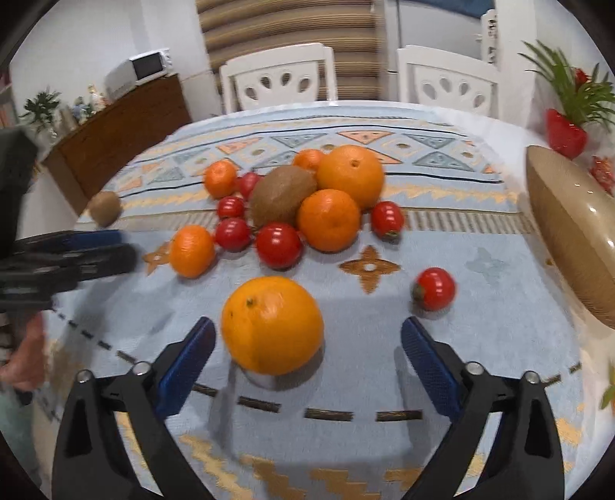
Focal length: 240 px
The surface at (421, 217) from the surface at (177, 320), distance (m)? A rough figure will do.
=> About 0.22 metres apart.
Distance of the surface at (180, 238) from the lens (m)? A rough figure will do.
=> 0.17 metres.
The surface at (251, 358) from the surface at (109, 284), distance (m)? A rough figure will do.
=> My estimate is 0.21 metres.
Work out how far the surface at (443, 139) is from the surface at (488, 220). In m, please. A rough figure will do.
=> That's roughly 0.18 metres.
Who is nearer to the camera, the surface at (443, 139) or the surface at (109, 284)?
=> The surface at (109, 284), I think.
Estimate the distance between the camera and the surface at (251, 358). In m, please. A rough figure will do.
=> 0.10 metres, roughly.
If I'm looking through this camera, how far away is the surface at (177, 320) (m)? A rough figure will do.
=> Its depth is about 0.16 metres.
